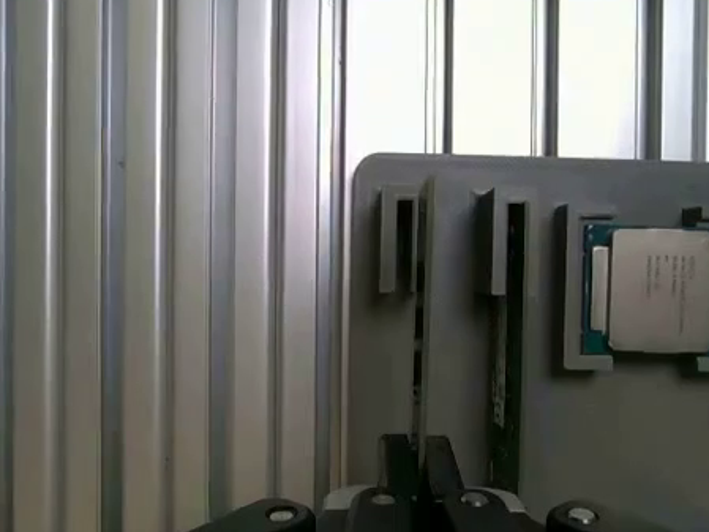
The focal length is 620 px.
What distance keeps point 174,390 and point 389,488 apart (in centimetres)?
13.1

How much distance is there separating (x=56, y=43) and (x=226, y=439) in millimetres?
159

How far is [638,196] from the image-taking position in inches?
8.83

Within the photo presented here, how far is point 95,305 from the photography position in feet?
0.748

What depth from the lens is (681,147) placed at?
231 millimetres

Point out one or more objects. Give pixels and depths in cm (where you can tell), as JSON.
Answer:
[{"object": "ram", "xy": [419, 370]}, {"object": "silver processor", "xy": [656, 292], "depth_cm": 20.8}, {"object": "grey holder", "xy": [619, 436], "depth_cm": 22.1}]

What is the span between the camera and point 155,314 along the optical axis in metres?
0.228

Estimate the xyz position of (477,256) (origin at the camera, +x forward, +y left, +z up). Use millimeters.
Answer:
(222, -44, 3)

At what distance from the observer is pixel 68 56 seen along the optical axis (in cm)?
23.1

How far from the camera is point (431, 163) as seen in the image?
225mm

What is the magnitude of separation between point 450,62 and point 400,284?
0.087 m

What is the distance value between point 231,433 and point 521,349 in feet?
0.358

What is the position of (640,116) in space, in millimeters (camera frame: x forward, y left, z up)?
(234, -108, 57)

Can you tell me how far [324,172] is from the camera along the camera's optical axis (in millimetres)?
231

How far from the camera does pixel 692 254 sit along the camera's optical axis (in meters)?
0.209
